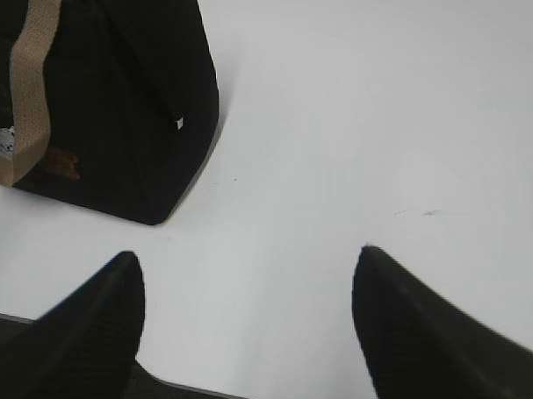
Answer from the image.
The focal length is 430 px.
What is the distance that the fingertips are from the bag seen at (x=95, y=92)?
Approx. 23.5 cm
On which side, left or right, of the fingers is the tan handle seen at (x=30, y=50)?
Left
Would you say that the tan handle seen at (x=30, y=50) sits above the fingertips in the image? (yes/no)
Yes
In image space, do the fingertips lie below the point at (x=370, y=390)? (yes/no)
No
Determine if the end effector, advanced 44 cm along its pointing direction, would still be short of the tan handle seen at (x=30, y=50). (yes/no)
No
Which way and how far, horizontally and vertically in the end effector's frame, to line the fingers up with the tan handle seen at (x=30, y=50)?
13.6 cm left, then 4.2 cm up
